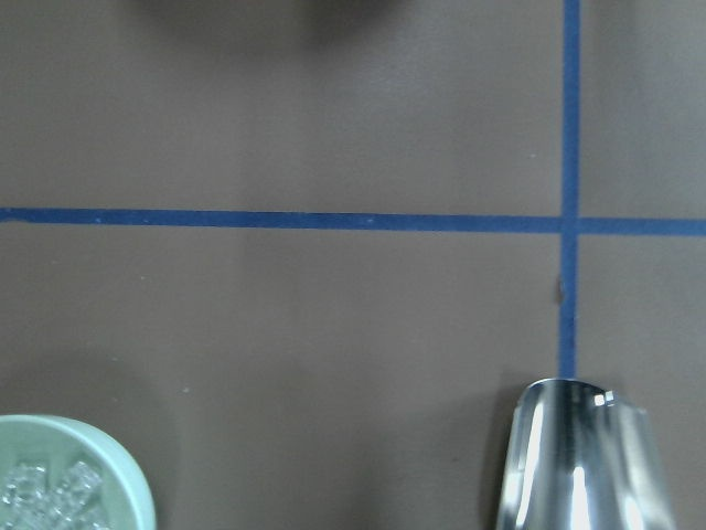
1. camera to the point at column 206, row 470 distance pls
30.6cm
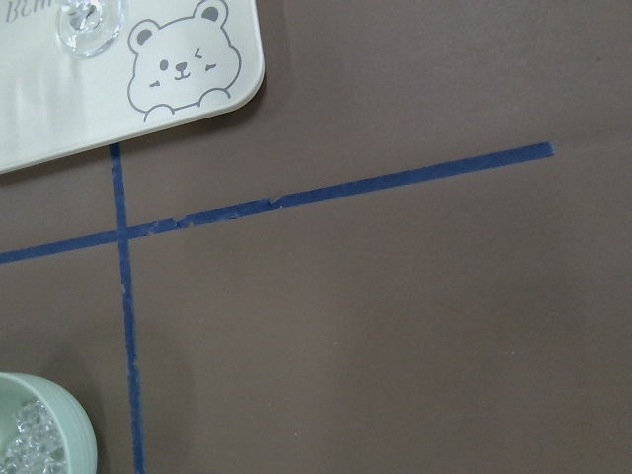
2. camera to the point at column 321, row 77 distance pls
34.2cm
